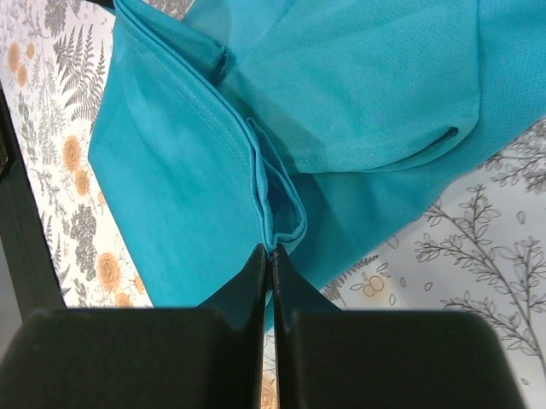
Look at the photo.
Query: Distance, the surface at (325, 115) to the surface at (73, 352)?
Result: Somewhere around 171 millimeters.
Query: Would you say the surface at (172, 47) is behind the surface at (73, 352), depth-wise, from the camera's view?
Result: Yep.
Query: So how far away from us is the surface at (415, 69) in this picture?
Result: Estimated at 157 millimeters.
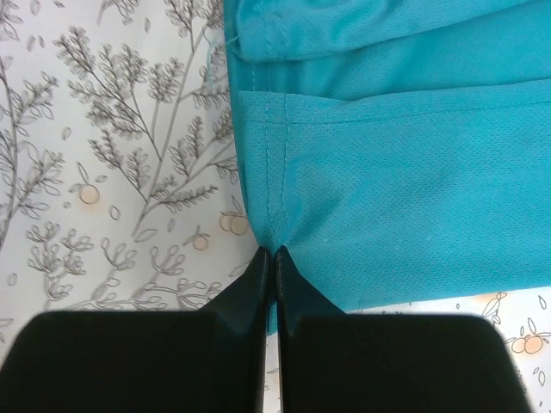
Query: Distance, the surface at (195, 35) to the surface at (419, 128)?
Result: Somewhere around 102 millimeters.
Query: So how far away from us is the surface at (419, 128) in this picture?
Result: Estimated at 144 millimeters.
